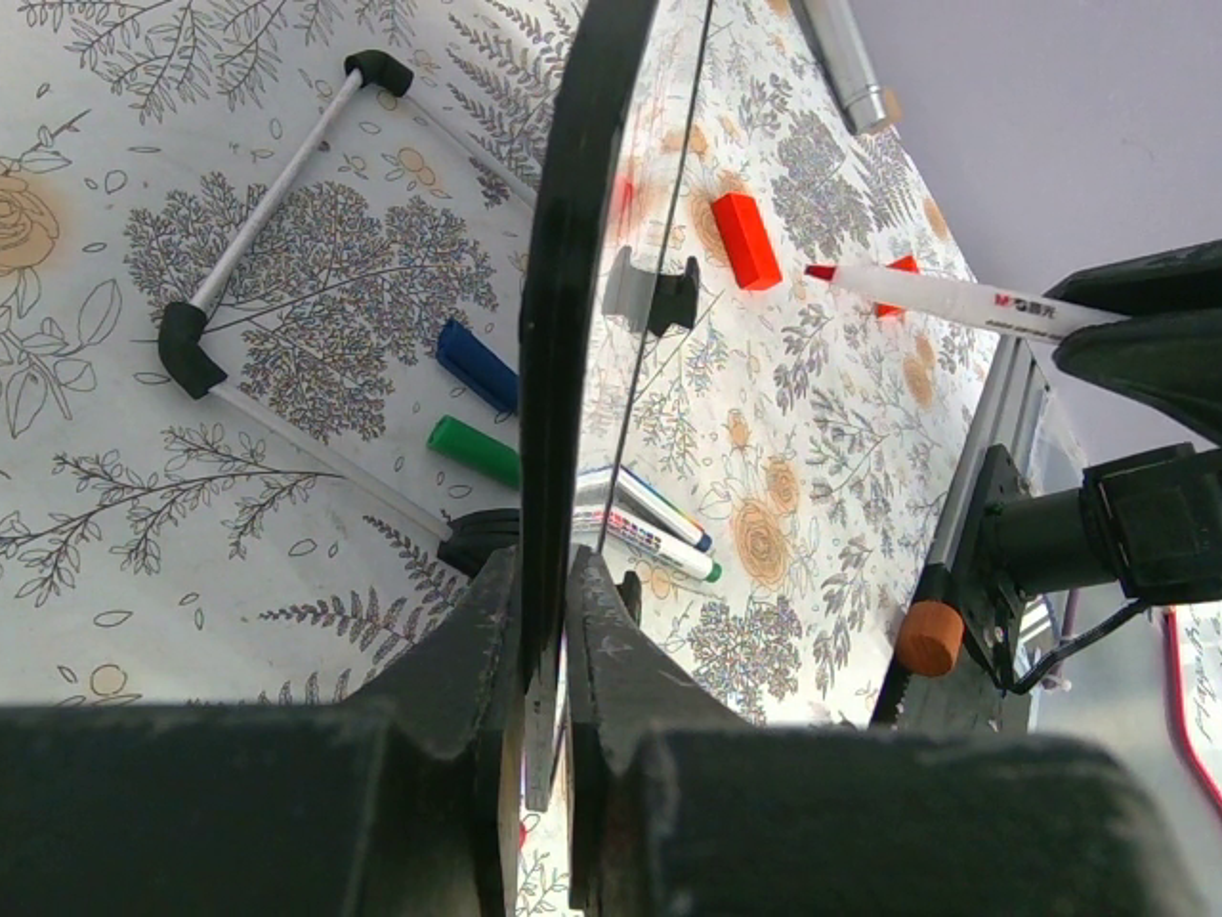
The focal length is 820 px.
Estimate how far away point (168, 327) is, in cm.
21.6
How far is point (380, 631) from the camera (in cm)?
23.6
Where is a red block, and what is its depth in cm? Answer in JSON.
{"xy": [749, 249], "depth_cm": 43.0}
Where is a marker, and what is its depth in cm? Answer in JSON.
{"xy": [974, 304], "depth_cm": 19.1}
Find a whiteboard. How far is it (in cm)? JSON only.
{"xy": [1221, 696], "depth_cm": 86.1}
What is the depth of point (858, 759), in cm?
3.3
